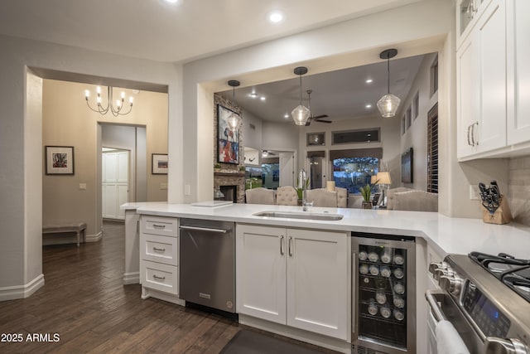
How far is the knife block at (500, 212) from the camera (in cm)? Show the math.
Opposite edges: (482, 210), (510, 210)
Actual size ≈ 18.4 cm
Size in the image = 510 − 482 = 28 px
Focal length ≈ 230 px
Distance = focal length × actual size / size in the image = 230 × 18.4 / 28 = 151.1 cm
